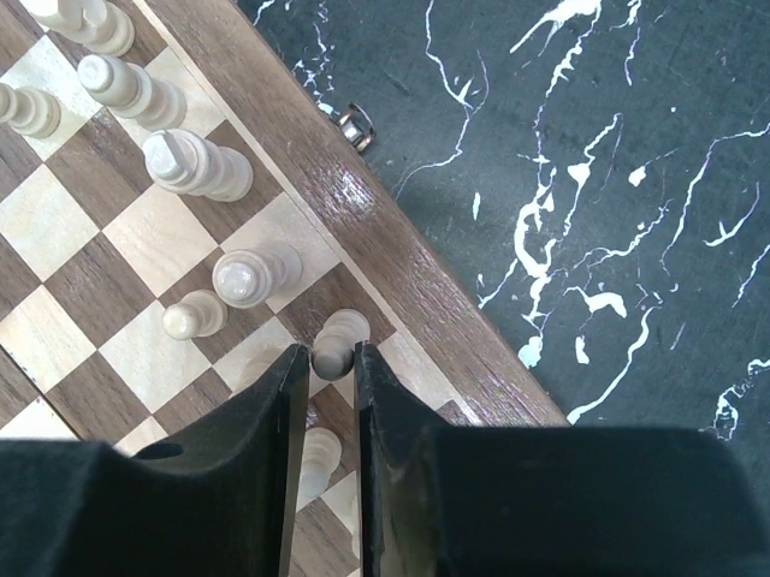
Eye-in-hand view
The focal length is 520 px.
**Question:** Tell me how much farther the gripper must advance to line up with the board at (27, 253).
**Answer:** 49 millimetres along the approach axis.

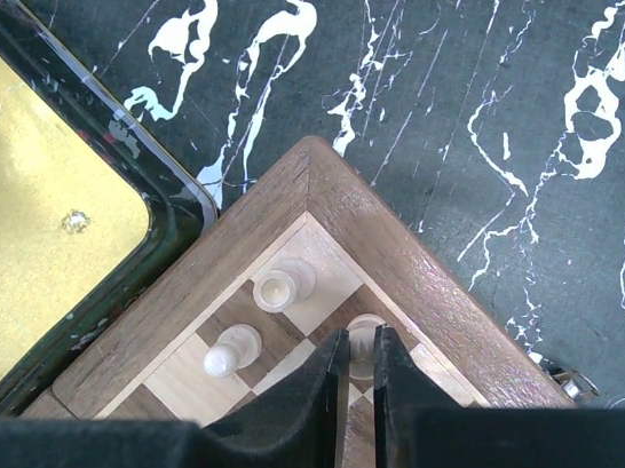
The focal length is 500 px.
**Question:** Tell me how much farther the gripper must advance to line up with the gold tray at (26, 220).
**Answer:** 70 millimetres along the approach axis.

